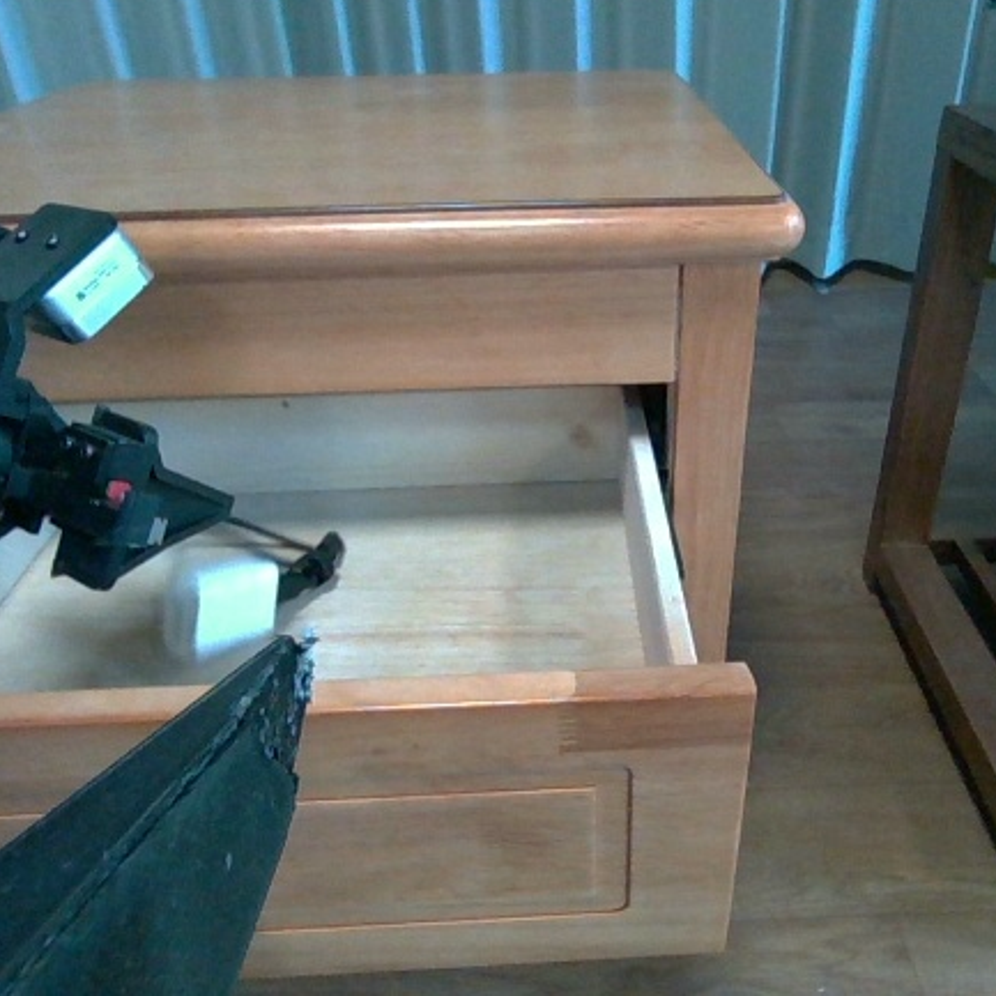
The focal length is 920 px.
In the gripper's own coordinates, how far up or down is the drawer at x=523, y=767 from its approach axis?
Down: 16.3 centimetres.

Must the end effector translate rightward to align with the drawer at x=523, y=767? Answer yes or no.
No.

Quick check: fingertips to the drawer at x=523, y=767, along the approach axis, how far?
12.8 centimetres.

